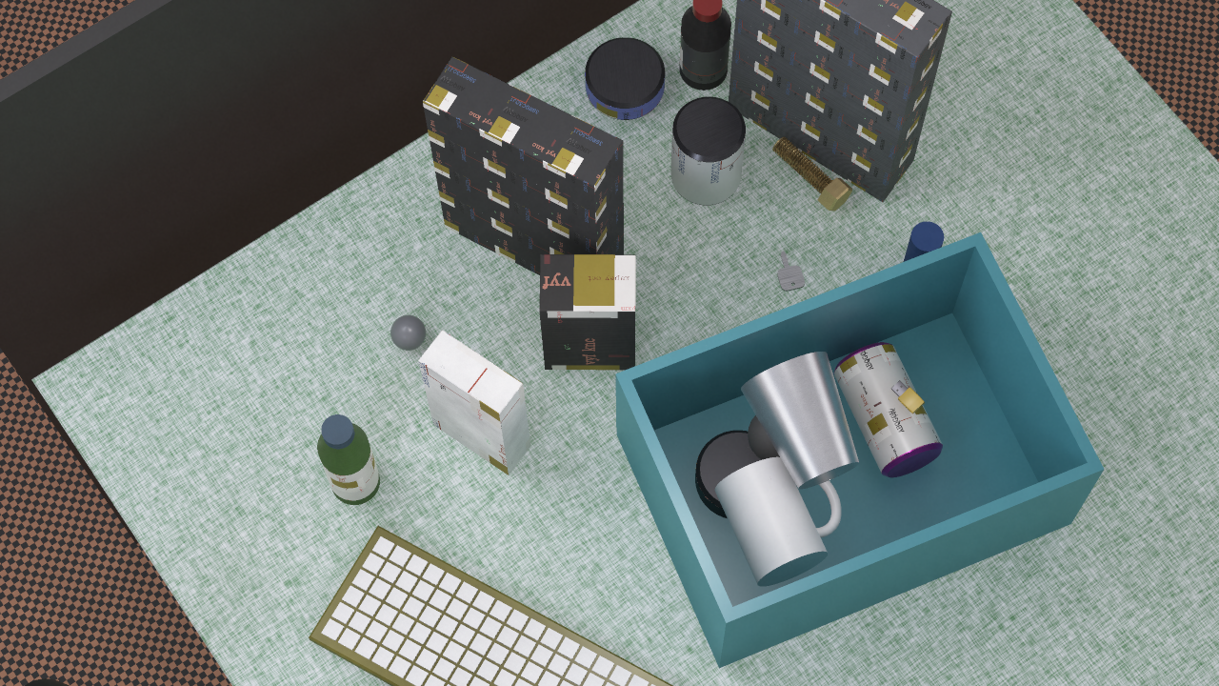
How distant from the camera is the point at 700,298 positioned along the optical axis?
2.357 meters

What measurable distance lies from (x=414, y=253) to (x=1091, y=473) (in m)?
0.734

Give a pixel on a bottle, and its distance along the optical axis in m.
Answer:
[348, 460], 2.168 m

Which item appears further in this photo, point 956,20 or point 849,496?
point 956,20

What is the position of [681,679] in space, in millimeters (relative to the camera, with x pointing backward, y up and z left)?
(-2209, -325, -70)

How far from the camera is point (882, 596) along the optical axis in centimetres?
221.8

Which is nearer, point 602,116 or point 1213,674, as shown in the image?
point 1213,674

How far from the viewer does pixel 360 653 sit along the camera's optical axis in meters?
2.204

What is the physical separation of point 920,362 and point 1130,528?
0.266 meters

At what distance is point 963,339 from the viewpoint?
7.660ft

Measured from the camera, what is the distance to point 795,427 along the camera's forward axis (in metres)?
2.134

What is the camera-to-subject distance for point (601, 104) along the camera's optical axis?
2414mm

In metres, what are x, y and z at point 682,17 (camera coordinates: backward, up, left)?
(-2.370, 0.337, -0.076)

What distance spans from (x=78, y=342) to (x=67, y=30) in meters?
1.023

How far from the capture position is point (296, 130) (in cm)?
248.4

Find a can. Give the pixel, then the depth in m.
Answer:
(883, 411), 2.239 m

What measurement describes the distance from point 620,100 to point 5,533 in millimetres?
1245

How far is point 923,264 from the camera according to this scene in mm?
2184

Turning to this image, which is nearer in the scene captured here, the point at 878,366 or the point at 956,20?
the point at 878,366
